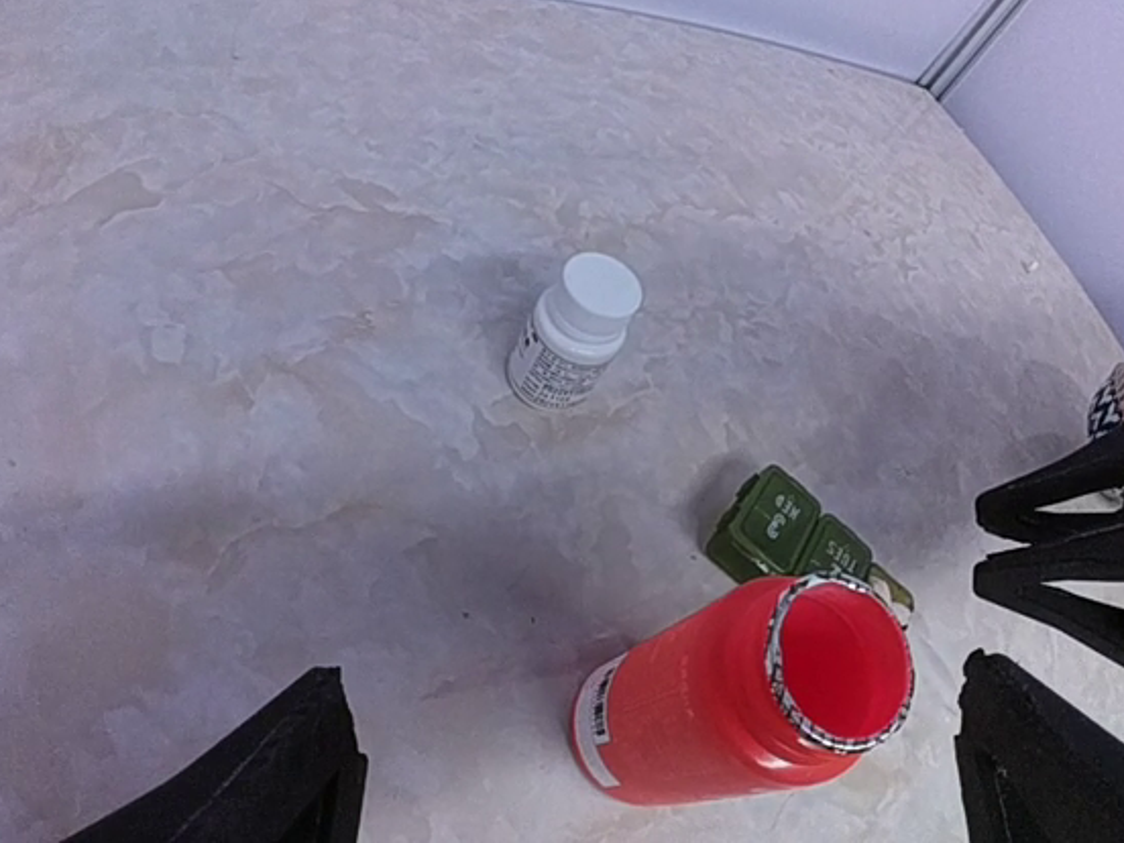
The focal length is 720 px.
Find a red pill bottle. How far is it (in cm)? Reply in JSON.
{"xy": [760, 695], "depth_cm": 13.3}
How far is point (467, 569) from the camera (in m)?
0.22
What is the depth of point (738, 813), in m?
0.21
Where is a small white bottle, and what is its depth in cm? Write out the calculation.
Position in the image: (575, 332)
Edges: (532, 312), (616, 354)
Span in pixels = √((616 - 532)² + (354 - 312)²) = 94 px
True span ≈ 3.2 cm
Distance from the camera = focal length · true span / span in pixels = 720 · 3.2 / 94 = 24.5 cm
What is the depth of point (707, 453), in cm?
29.7
